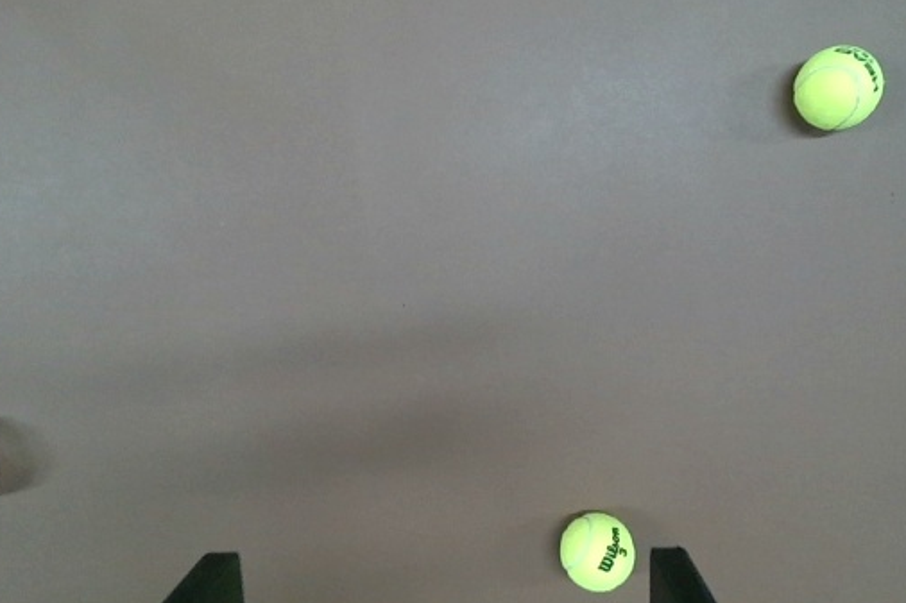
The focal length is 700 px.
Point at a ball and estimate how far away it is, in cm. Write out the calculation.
Location: (840, 79)
Edges: (838, 45), (838, 129)
Size in pixels = 129 - 45 = 84 px
Real size ≈ 6.5 cm
Depth = focal length * real size / size in pixels = 700 * 6.5 / 84 = 54.2 cm
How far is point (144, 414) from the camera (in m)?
0.667
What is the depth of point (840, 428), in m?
0.644
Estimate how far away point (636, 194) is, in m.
0.616
